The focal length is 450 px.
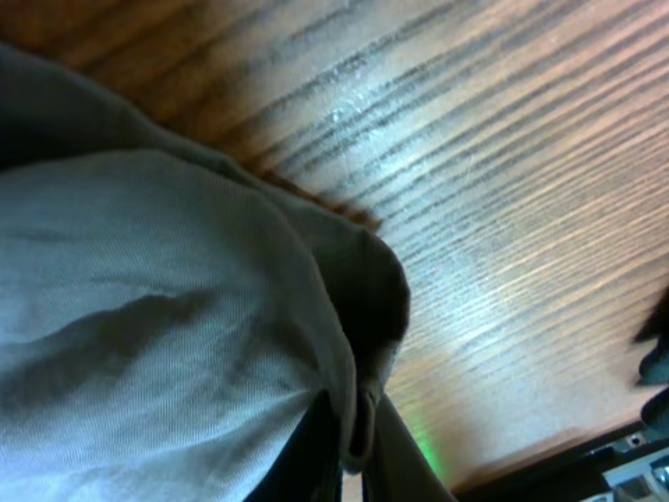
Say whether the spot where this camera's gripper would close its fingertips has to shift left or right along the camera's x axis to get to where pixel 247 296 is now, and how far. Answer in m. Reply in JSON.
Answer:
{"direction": "left", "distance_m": 0.023}

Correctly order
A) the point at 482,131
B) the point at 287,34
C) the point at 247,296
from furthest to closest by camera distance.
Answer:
the point at 247,296
the point at 482,131
the point at 287,34

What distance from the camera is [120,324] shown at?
10.6 cm

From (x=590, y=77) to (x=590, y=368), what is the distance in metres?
0.148

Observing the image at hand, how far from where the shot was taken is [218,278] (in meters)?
0.100

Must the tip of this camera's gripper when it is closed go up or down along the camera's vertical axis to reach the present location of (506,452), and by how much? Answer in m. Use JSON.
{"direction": "down", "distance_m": 0.079}

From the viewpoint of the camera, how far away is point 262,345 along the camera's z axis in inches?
4.49

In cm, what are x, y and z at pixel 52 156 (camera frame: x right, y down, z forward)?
(-4.4, -1.5, 7.2)

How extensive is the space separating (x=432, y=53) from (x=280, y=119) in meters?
0.026

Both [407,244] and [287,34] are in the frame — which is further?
[407,244]

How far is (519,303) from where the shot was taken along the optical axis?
13.3cm

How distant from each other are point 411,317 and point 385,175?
0.171ft

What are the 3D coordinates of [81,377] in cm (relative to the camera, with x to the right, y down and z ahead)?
(-6.2, 3.1, 11.2)

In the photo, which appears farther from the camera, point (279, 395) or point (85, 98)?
point (279, 395)

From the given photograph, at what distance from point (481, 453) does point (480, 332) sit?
5.29 inches

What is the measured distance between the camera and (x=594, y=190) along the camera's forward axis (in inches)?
4.10

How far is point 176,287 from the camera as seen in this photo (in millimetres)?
101

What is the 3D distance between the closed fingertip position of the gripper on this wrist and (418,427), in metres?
0.106

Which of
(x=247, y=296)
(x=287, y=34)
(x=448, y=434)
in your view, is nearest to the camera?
(x=287, y=34)

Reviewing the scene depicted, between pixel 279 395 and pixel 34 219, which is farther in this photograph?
pixel 279 395

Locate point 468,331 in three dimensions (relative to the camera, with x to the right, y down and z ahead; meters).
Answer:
(0.042, 0.025, 0.138)

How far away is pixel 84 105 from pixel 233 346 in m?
0.066

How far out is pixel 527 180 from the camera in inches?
3.81

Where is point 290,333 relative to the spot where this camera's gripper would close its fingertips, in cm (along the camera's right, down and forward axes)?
(-1.4, -1.4, 1.8)

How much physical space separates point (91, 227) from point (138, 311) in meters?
0.028

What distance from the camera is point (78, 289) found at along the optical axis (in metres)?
0.095

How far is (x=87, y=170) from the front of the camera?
74 mm
